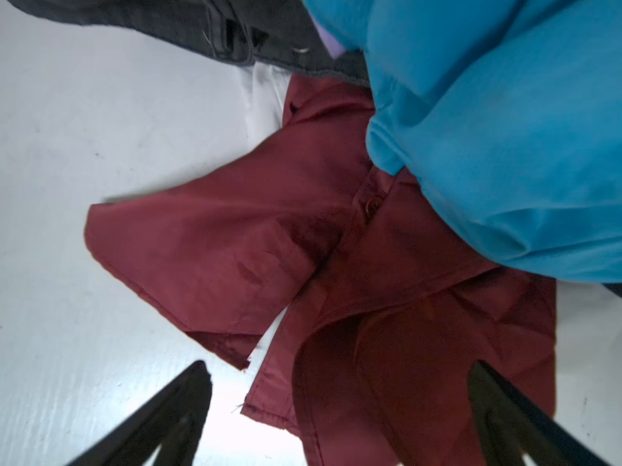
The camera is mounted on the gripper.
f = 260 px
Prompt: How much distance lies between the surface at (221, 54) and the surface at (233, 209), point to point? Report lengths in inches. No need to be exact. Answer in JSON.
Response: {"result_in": 4}

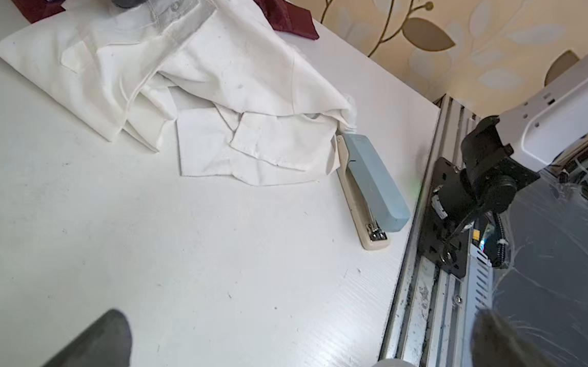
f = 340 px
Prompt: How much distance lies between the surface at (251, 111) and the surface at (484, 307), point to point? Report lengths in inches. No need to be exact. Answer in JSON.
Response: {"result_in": 15}

